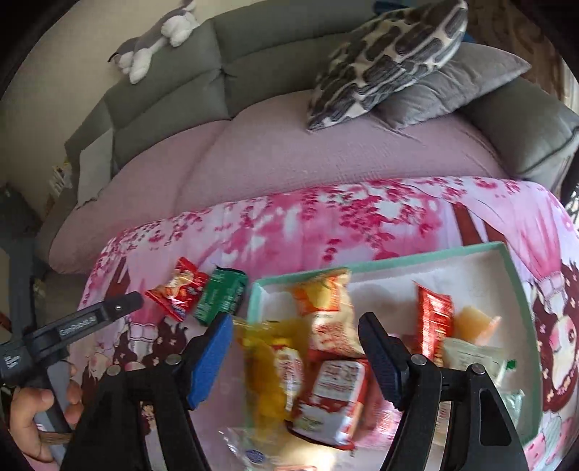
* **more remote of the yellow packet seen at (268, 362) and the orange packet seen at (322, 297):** orange packet
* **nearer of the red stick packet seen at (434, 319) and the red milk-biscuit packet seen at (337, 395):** red milk-biscuit packet
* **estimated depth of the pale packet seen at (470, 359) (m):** 0.121
